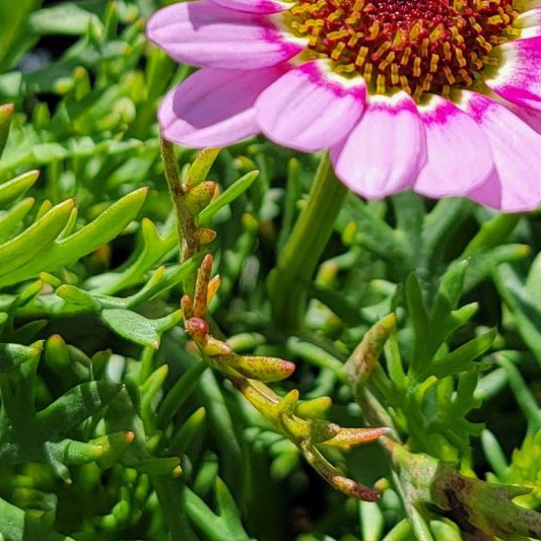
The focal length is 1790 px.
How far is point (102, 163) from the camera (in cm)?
18.1
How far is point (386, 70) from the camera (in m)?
0.15
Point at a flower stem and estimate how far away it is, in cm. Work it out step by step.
Position in the image: (306, 248)
Edges: (279, 326), (330, 157)
Size in pixels = √((330 - 279)² + (326 - 157)²) = 177 px
Real size ≈ 1.6 cm
Depth = focal length · real size / size in pixels = 1790 · 1.6 / 177 = 16.2 cm
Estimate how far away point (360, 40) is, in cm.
15.7
